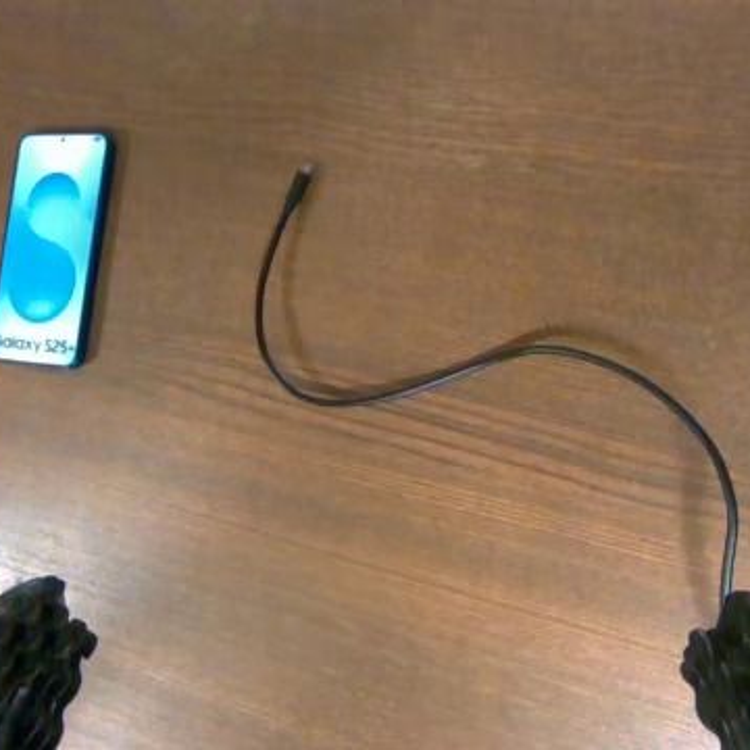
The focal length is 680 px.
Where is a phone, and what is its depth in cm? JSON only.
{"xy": [61, 169], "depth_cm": 46.0}
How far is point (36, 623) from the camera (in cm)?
8.6
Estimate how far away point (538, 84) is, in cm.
39.2
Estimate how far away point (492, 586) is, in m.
0.367
